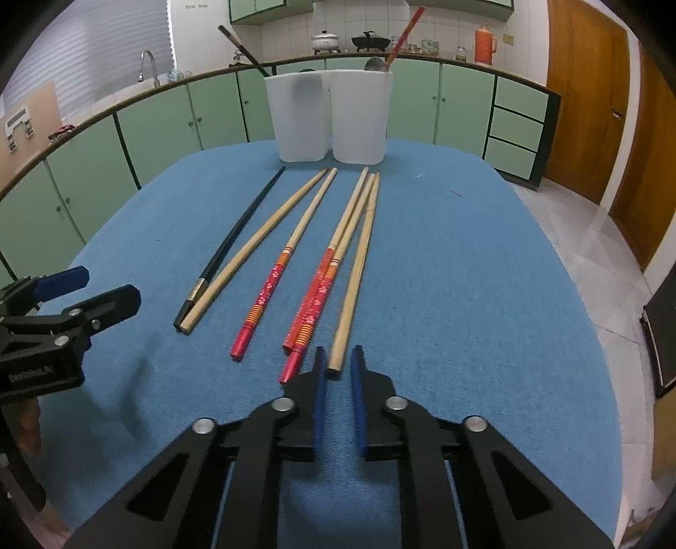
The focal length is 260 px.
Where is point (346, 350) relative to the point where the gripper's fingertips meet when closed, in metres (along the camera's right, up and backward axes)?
(0.003, 0.004, -0.003)

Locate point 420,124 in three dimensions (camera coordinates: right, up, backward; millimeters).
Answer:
(574, 1143, -1496)

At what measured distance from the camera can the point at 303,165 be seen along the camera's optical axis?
0.302 m

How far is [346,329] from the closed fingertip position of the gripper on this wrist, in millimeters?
16

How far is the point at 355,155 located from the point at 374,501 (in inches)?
12.96

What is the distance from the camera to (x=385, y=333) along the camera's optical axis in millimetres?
138

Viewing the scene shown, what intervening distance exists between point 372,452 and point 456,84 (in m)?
1.900

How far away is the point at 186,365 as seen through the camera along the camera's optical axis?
126 millimetres

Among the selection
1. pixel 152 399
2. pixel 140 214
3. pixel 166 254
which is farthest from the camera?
pixel 140 214

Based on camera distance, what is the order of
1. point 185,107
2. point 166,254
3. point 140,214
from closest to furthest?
point 166,254
point 140,214
point 185,107

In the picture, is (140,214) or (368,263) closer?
(368,263)

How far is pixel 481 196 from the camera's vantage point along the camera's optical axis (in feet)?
0.805

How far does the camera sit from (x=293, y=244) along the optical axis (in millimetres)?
187

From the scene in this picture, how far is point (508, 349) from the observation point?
125mm

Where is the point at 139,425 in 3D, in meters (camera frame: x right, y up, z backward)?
(-0.112, -0.078, -0.098)

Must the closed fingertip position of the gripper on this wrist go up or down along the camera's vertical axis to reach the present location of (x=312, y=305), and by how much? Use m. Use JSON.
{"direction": "up", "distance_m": 0.027}

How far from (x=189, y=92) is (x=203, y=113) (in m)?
0.190

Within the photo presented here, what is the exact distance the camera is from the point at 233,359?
13.0 centimetres

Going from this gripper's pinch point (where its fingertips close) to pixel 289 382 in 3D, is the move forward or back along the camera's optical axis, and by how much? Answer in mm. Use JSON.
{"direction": "back", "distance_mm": 37}

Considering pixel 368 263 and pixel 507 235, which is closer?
pixel 368 263

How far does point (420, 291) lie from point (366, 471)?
0.109 meters

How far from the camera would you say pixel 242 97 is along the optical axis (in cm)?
141.5

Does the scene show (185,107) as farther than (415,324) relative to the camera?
Yes

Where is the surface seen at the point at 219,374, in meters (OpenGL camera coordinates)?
(-0.064, -0.047, -0.123)

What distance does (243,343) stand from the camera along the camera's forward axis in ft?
0.436

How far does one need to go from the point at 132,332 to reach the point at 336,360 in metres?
0.148

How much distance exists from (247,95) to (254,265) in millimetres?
1992
